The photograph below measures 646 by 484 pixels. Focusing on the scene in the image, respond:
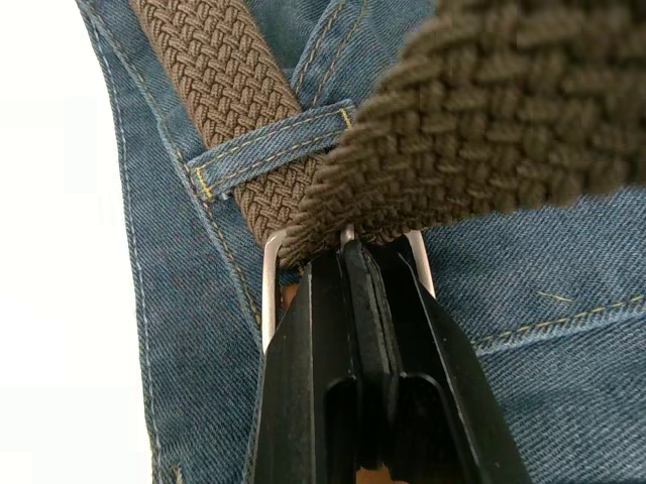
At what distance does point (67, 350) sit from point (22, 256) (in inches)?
1.87

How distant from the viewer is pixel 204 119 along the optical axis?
11.7cm

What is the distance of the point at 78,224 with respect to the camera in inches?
5.74

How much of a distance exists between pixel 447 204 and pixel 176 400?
83mm

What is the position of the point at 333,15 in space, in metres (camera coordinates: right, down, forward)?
(0.004, -0.073, 0.130)

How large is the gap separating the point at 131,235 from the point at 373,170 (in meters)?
0.097

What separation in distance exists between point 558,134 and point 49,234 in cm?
16.4

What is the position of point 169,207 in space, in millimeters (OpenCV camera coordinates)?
(-50, -10, 131)

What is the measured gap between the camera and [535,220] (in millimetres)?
103

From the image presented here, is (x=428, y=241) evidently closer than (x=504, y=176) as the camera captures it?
No

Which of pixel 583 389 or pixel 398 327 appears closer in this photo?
pixel 398 327

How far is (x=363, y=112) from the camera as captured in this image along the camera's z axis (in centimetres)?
6.4

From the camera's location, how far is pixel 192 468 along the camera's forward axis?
0.309 ft

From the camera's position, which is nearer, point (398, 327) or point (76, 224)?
point (398, 327)

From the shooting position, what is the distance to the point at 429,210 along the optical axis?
74 millimetres

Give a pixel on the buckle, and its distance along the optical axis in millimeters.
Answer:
[271,264], 97 millimeters

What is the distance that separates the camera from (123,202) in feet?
0.451

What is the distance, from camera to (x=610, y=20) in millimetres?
43
